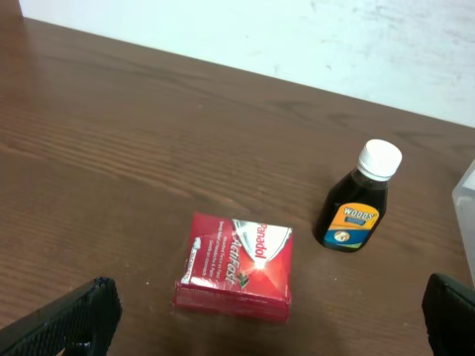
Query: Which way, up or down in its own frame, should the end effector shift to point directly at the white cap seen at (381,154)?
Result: down
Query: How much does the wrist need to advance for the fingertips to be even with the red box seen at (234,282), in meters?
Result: 0.104m
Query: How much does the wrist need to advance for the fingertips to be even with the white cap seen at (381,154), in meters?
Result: 0.163m
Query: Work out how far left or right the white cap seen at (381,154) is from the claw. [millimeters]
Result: 92mm to the right
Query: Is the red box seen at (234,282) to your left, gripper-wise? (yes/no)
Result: yes
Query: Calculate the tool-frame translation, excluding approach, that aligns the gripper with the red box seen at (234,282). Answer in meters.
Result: 0.021m to the left, 0.096m down
